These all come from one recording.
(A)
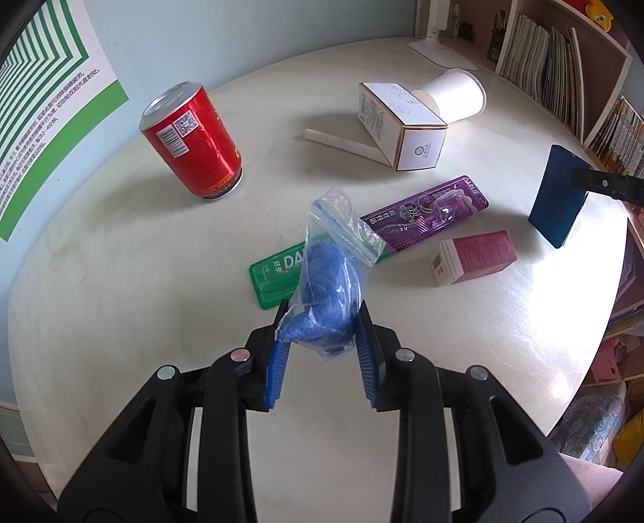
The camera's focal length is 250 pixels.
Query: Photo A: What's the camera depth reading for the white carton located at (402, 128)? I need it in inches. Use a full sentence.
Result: The white carton located at (402, 128) has a depth from the camera of 7 inches.
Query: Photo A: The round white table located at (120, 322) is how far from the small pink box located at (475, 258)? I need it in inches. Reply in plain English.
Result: Straight-line distance, the small pink box located at (475, 258) to the round white table located at (120, 322): 13 inches.
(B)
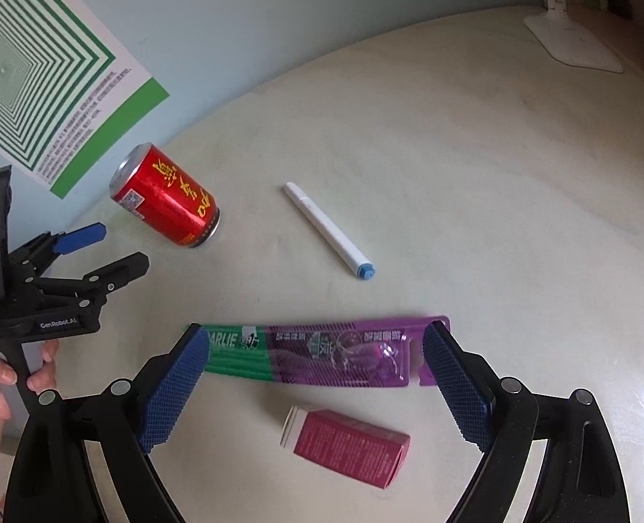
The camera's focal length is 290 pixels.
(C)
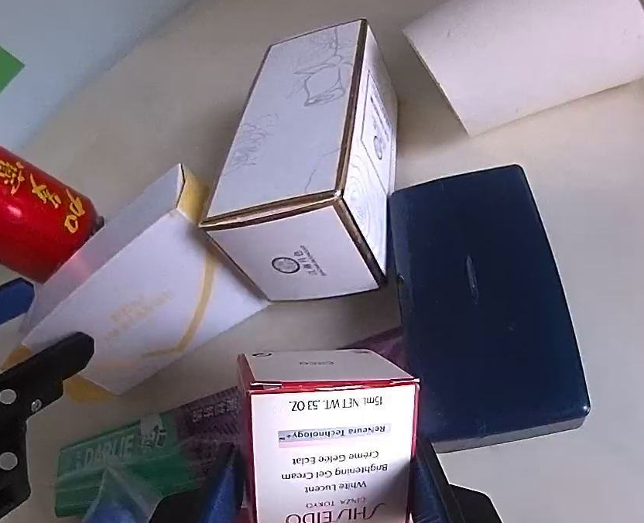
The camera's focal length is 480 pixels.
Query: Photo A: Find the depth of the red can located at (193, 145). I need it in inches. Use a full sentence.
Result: The camera is separated from the red can located at (193, 145) by 7 inches.
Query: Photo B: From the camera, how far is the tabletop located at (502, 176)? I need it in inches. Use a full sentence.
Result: The tabletop located at (502, 176) is at a depth of 7 inches.
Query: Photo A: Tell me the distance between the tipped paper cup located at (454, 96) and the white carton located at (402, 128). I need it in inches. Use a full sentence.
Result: The white carton located at (402, 128) lies at a distance from the tipped paper cup located at (454, 96) of about 5 inches.
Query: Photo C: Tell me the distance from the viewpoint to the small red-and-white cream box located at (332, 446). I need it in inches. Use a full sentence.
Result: From where the picture was taken, the small red-and-white cream box located at (332, 446) is about 4 inches away.
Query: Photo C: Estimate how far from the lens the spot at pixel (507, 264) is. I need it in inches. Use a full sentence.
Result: The estimated depth of the spot at pixel (507, 264) from the camera is 5 inches.
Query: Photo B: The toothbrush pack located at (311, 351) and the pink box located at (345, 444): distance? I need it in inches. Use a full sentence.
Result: The toothbrush pack located at (311, 351) and the pink box located at (345, 444) sit about 3 inches from each other.
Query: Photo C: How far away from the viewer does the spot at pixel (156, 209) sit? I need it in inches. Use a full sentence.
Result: The camera depth at the spot at pixel (156, 209) is 6 inches.
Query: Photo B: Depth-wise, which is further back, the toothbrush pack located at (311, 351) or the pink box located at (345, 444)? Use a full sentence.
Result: Between the toothbrush pack located at (311, 351) and the pink box located at (345, 444), the one lying at greater depth is the toothbrush pack.
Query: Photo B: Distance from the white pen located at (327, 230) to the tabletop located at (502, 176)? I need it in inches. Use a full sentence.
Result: Between the tabletop located at (502, 176) and the white pen located at (327, 230), the distance is 6 inches.
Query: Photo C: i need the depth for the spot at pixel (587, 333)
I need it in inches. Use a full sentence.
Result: Measured from the camera, the spot at pixel (587, 333) is 5 inches away.
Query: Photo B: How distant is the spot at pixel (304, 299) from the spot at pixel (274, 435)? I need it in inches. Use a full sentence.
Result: In the real scene, the spot at pixel (274, 435) and the spot at pixel (304, 299) are separated by 4 inches, point to point.
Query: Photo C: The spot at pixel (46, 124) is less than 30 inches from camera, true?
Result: yes
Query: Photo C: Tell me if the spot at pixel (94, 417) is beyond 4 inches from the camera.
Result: yes
